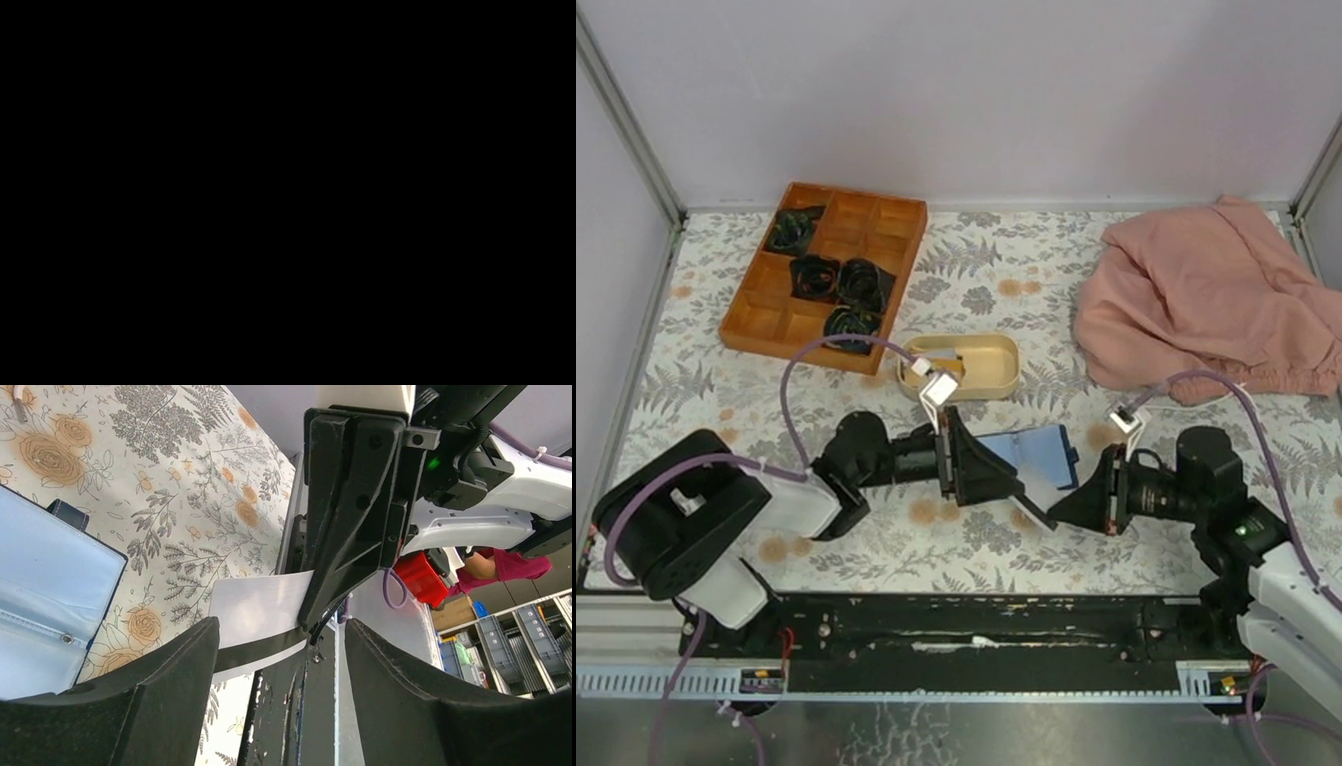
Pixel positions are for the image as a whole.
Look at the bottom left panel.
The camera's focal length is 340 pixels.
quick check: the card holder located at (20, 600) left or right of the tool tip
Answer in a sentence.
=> Pretty sure it's left.
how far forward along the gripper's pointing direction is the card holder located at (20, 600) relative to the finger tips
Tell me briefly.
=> 0.030 metres.
